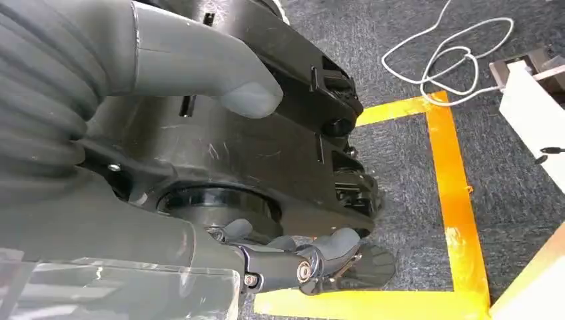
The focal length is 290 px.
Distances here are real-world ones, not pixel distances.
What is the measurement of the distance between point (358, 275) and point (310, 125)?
404mm

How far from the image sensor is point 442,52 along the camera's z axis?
33.01 inches

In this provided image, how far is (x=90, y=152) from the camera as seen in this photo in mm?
194

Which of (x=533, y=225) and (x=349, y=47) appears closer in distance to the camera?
(x=533, y=225)

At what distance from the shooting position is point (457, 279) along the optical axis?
57.5cm

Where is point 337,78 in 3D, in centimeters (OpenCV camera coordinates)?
(7.4, -11.5, 39.5)

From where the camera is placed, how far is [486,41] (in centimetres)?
79.1

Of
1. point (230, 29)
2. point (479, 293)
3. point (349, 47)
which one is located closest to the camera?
point (230, 29)

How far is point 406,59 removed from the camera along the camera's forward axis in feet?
2.904

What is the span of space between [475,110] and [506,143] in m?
0.113

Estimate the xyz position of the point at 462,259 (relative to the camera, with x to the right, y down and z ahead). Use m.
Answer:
(0.369, 0.199, 0.587)

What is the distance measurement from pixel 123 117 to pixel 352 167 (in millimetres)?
245

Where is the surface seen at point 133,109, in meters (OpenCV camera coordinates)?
(-0.112, -0.040, 0.215)

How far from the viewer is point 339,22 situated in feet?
3.637

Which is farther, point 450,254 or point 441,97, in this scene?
point 441,97

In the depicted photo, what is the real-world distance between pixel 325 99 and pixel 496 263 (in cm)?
49.4

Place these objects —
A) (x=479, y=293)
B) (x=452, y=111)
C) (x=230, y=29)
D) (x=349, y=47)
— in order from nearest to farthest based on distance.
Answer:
(x=230, y=29) < (x=479, y=293) < (x=452, y=111) < (x=349, y=47)

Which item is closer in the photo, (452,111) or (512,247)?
(512,247)

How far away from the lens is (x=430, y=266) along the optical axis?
606 mm

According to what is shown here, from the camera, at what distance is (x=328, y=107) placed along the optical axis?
1.284 feet

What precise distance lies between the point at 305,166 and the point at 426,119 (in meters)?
0.614

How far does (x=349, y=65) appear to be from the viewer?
0.976 m

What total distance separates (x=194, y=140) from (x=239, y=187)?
5.1 cm
